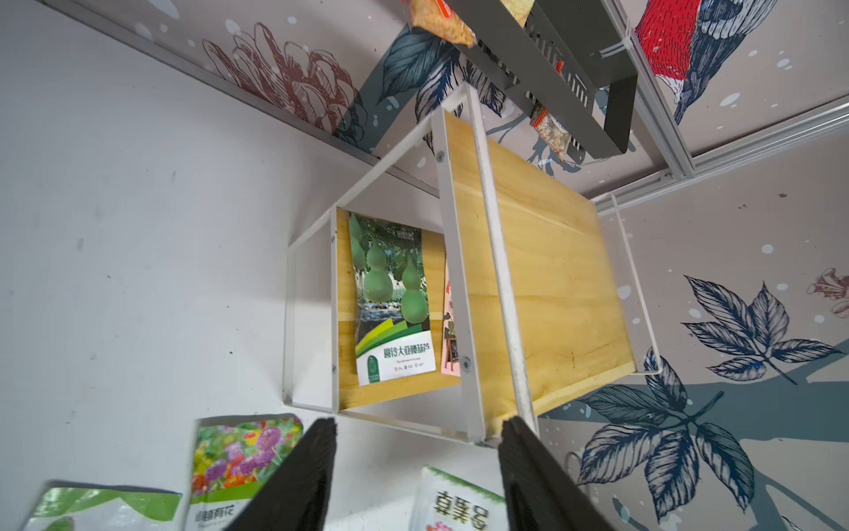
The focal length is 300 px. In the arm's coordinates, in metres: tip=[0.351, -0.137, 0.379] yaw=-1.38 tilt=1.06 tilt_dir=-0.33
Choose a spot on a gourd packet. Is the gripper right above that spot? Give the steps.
Gourd packet: at (390, 298)
Going straight down, the gripper lands at: (213, 403)
Gap right in the picture ≈ 0.128 m
Gap up in the picture ≈ 0.106 m
Picture right, in the arm's axes = (cos(yaw), sin(yaw)) = (cos(-1.38), sin(-1.38)) = (0.190, -0.982)
Picture up, in the arm's axes = (-sin(yaw), cos(yaw)) = (0.982, 0.190)
Move = gap right × picture right + gap up × picture up = 0.128 × (0.190, -0.982) + 0.106 × (0.982, 0.190) = (0.128, -0.106) m
Target = tip + move = (0.351, -0.137) + (0.128, -0.106) = (0.479, -0.243) m
Length of the move = √(0.128² + (-0.106)²) = 0.166 m
Lined up (within 0.02 m)? 0.166 ≥ 0.02, so no
